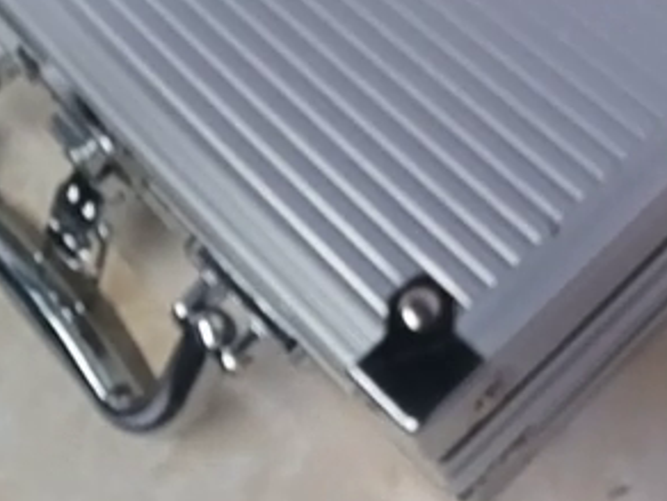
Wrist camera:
what depth is the point at (x=30, y=298) at
Roughly is fine. Write numbers in words.
Twenty-six centimetres
From where this photo was taken, how far away is the point at (x=505, y=99)? Roughly is fine. Write numbers in words.
Nineteen centimetres
How far into the scene is the point at (x=186, y=12), counting from the camera? Roughly is fine. Write numbers in words.
Twenty-one centimetres
Would you say the point at (x=583, y=236) or the point at (x=46, y=449) is farther from the camera?
The point at (x=46, y=449)
Say the depth of the point at (x=327, y=209). Roughly is fine. Write numbers in words.
Nineteen centimetres
Tell me if the point at (x=467, y=417) is nearer to the camera than 40 centimetres. (yes/no)
Yes
So how far is the point at (x=505, y=99) from the point at (x=583, y=236)? Roughly is fine. Write numbers in words.
Three centimetres
